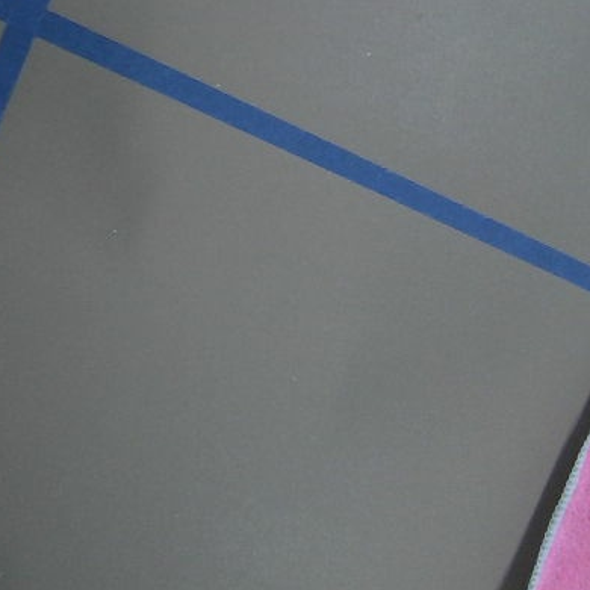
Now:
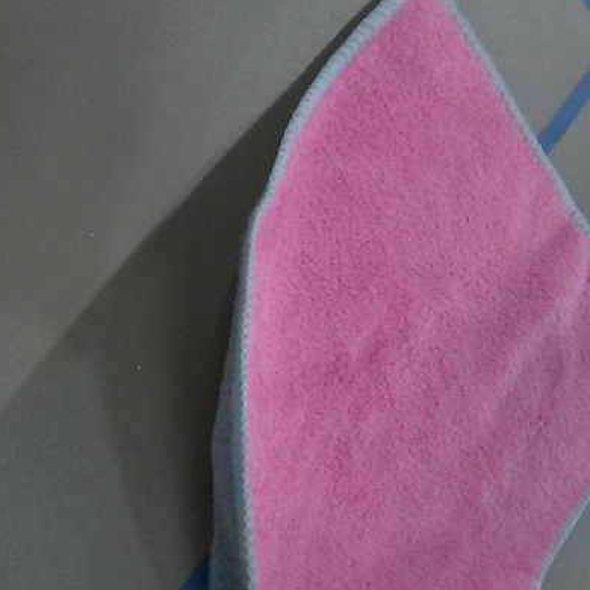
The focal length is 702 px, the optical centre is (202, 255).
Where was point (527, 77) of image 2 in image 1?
out of view
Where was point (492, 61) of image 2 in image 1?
out of view
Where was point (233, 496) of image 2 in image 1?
out of view
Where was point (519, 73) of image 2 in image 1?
out of view
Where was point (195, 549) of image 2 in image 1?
out of view
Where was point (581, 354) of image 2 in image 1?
out of view
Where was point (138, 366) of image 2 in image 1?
out of view
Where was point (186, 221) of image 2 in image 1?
out of view
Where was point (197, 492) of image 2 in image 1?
out of view
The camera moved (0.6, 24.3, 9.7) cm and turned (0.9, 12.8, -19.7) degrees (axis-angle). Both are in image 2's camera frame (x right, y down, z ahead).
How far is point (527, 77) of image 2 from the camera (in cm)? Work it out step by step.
Same point in image 1: out of view, so can't triangulate
Depth by eye ≈ 27.7 cm
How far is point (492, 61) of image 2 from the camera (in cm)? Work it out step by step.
Same point in image 1: out of view, so can't triangulate
Depth by eye ≈ 26.8 cm
